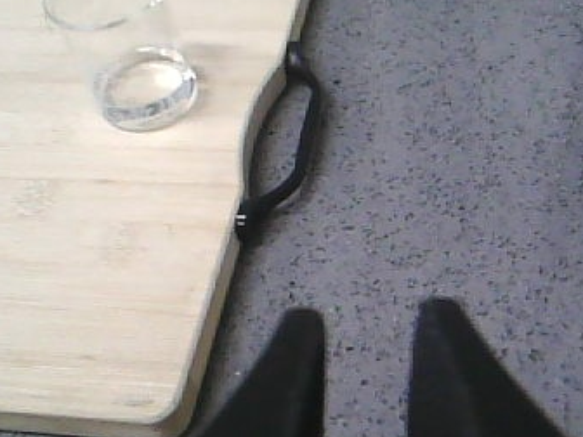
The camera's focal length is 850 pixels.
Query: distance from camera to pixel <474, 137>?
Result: 0.364m.
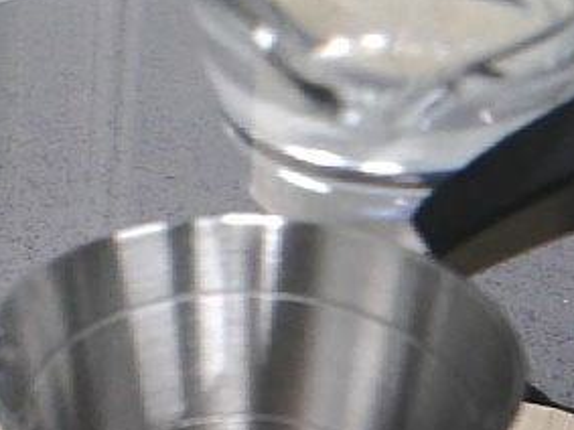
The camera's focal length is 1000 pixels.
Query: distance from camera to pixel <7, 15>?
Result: 0.773m.
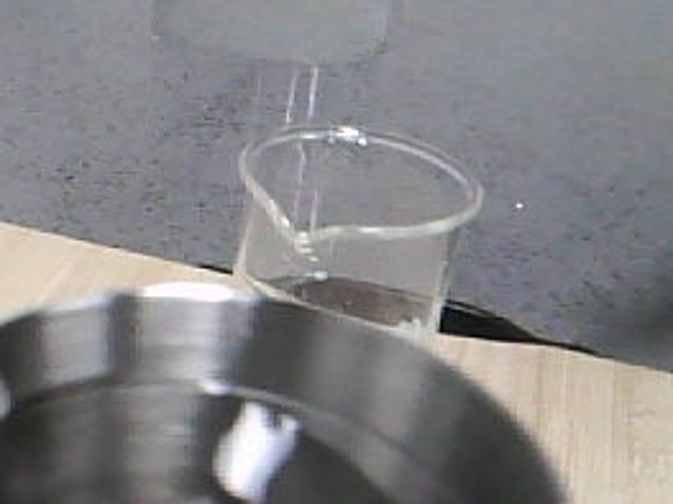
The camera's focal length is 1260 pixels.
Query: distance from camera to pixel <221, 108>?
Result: 0.494m.
